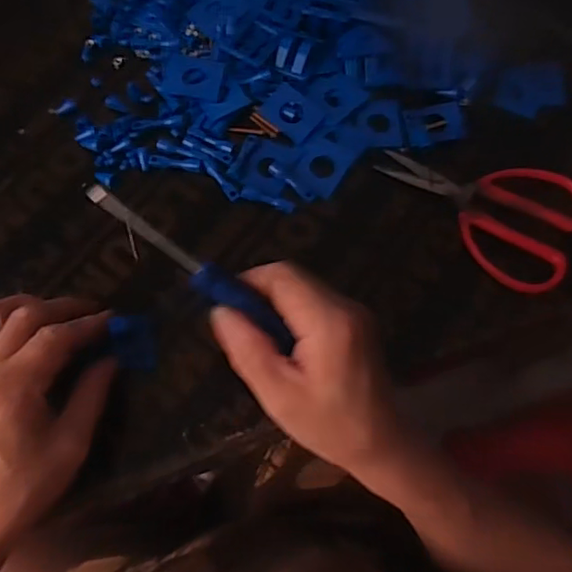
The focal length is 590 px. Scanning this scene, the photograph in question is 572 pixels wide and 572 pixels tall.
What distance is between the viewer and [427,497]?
30.6 centimetres

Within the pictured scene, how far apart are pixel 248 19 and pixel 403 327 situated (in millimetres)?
257

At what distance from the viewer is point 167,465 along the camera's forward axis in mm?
350

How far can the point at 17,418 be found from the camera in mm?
282

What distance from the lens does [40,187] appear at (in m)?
0.406

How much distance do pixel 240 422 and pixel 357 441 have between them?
0.289ft

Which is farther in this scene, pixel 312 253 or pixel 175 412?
pixel 312 253

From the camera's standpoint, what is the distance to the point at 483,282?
15.31 inches

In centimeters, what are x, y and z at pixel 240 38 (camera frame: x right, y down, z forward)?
(-3.4, -18.4, 43.6)

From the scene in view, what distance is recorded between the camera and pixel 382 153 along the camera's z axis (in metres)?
0.425

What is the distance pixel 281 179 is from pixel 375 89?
0.108 m

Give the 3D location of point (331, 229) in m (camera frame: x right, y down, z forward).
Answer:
(0.032, -0.039, 0.403)

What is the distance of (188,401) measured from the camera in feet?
1.177

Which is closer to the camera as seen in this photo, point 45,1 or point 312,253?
point 312,253

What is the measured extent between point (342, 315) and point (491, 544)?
17.5 centimetres

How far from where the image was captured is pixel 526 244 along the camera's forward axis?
1.296ft

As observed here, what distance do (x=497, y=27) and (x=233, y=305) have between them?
12.21 inches

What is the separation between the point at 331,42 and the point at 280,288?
0.772 ft

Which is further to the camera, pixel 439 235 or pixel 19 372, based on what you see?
pixel 439 235

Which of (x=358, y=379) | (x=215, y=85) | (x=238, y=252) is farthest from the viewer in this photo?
(x=215, y=85)

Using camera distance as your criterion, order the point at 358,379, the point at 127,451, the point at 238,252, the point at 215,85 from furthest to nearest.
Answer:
the point at 215,85 → the point at 238,252 → the point at 127,451 → the point at 358,379

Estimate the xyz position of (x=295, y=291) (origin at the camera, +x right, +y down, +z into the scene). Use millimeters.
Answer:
(5, 3, 293)

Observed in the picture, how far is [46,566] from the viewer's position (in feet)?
1.780
